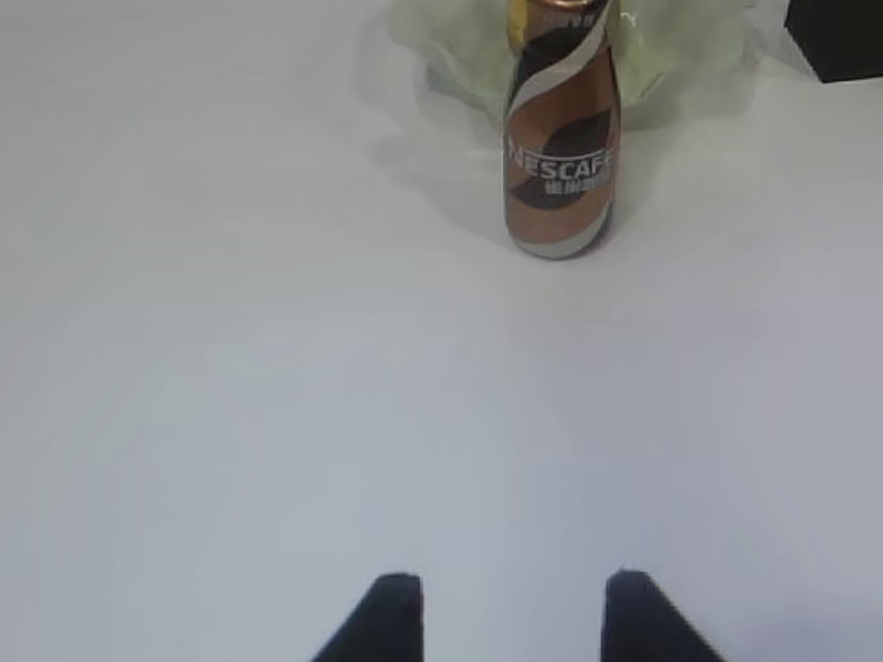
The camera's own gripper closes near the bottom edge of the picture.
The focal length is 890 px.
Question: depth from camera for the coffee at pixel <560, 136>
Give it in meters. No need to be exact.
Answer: 0.41

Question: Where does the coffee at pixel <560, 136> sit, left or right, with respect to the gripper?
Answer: right

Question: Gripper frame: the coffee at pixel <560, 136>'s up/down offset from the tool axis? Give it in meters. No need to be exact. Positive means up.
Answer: 0.04

